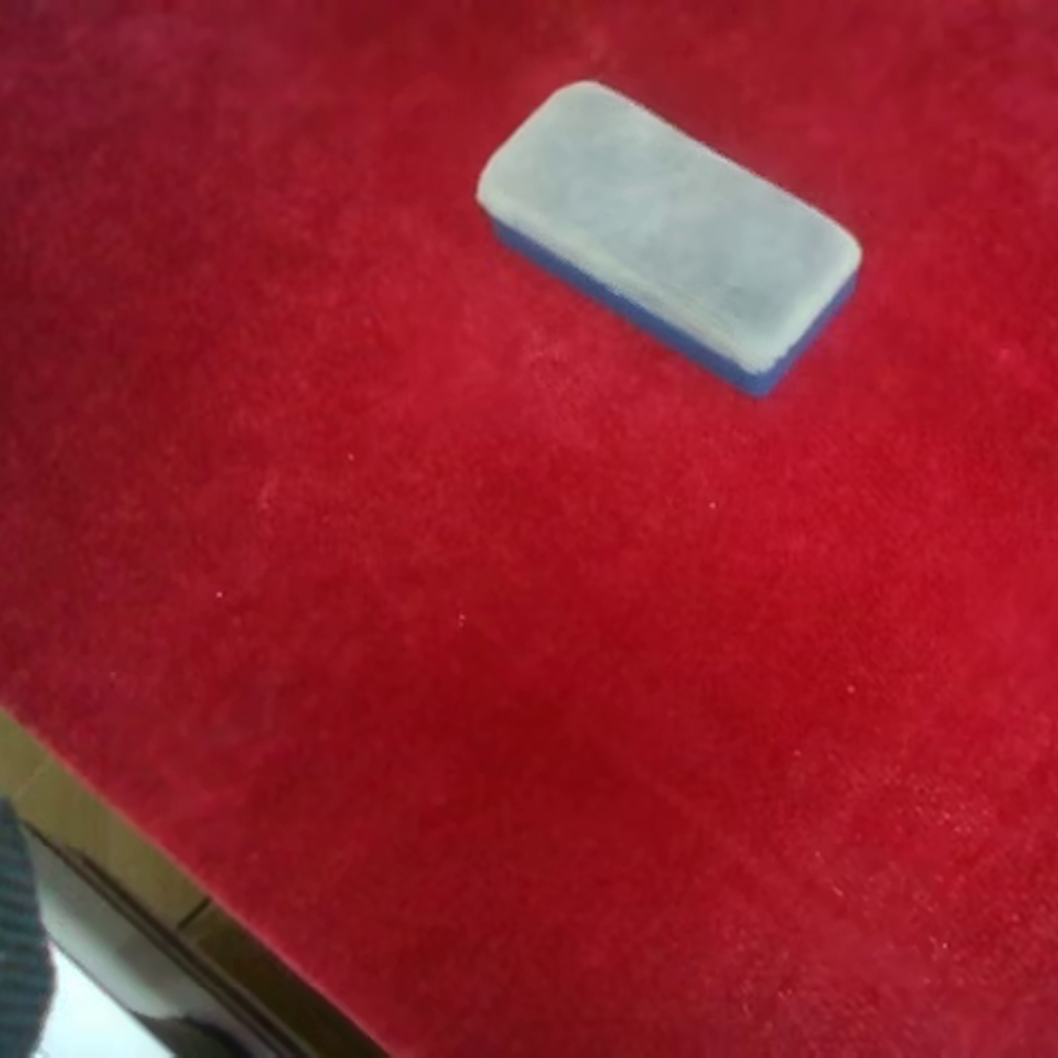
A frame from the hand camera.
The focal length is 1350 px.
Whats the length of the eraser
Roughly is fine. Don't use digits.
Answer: Twelve centimetres.
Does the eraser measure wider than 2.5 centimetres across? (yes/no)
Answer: Yes.
